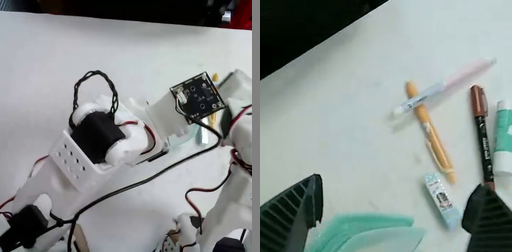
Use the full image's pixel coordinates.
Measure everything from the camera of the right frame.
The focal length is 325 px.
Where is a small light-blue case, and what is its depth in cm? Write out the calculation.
Position in the image: (441, 197)
Edge pixels: (429, 173), (456, 224)
Apparent size = √((456 − 429)² + (224 − 173)²) = 58 px
Actual size ≈ 6.0 cm
Distance = focal length × actual size / apparent size = 325 × 6.0 / 58 = 33.6 cm
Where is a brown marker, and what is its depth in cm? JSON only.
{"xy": [482, 130], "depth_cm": 36.1}
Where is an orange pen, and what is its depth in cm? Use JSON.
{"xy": [431, 134], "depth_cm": 37.5}
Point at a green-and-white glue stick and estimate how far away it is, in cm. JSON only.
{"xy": [505, 138], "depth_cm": 34.1}
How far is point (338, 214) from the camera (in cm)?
39.2
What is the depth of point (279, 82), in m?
0.511
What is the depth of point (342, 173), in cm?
41.2
